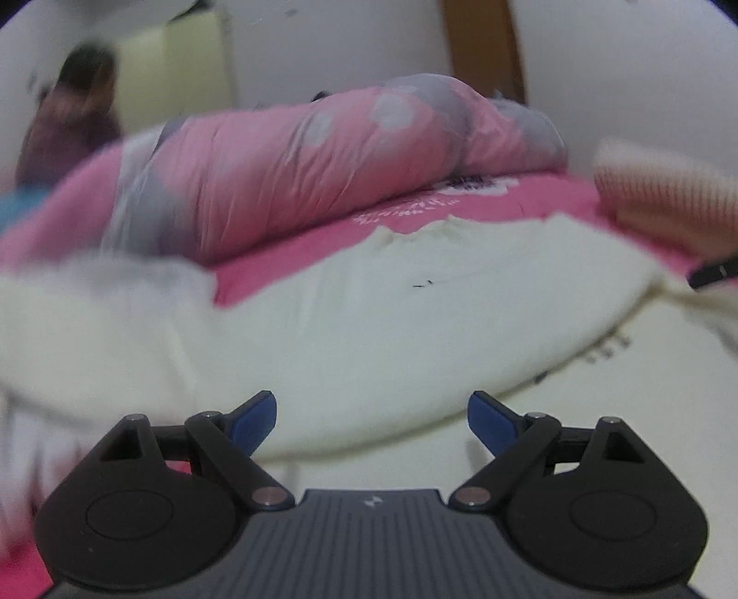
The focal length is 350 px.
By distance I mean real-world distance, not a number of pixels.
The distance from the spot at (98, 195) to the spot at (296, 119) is 0.357m.
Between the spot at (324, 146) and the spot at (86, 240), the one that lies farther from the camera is the spot at (324, 146).
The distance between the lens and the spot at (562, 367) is 0.199m.
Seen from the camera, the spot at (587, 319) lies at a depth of 0.222m.
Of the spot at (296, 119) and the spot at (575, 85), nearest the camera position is the spot at (296, 119).
